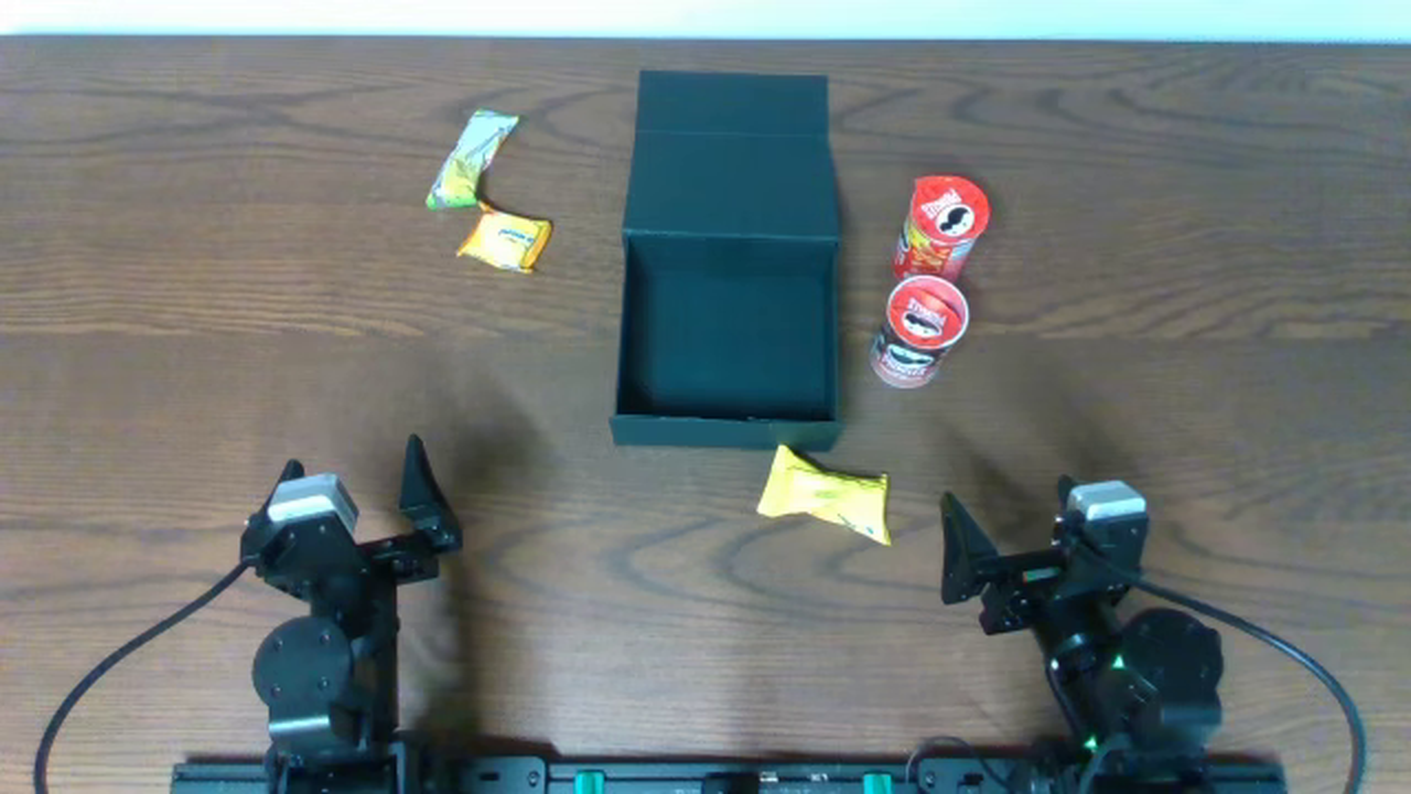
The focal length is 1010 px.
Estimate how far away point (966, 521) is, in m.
0.72
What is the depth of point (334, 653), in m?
0.58
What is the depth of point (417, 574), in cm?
72.1
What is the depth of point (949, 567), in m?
0.74
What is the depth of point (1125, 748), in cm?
59.8
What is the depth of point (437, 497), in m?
0.74
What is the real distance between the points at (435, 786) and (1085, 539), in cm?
50.9
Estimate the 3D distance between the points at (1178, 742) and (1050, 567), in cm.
13.9
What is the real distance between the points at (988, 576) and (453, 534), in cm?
37.9
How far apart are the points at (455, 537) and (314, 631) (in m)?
0.15
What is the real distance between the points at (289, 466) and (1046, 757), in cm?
58.2
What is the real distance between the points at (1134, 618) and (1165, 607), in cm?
2.2
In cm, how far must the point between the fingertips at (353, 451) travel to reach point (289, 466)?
4.6
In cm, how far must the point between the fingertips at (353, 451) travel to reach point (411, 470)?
6.6
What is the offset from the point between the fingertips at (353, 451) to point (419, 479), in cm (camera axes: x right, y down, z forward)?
6.2, 1.8, -4.5
